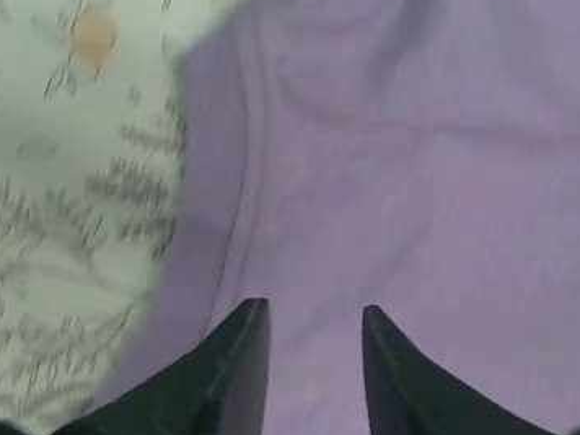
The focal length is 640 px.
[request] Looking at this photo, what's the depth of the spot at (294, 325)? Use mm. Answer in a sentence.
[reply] Measured from the camera, the spot at (294, 325) is 219 mm away.
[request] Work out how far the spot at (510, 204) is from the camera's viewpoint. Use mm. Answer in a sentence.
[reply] The spot at (510, 204) has a depth from the camera of 225 mm.
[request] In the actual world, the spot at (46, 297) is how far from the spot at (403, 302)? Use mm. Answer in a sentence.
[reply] The direct distance between the spot at (46, 297) and the spot at (403, 302) works out to 119 mm.
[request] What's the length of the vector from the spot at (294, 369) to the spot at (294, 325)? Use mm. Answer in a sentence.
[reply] A straight line from the spot at (294, 369) to the spot at (294, 325) would be 16 mm long.
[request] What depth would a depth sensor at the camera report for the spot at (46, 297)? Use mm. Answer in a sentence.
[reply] The distance from the camera to the spot at (46, 297) is 207 mm.
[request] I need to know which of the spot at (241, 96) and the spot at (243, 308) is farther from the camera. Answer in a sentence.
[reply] Ranking the spot at (241, 96) and the spot at (243, 308) by depth, the farther comes out as the spot at (241, 96).
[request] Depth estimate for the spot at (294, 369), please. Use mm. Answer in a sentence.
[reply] The distance between the lens and the spot at (294, 369) is 222 mm.
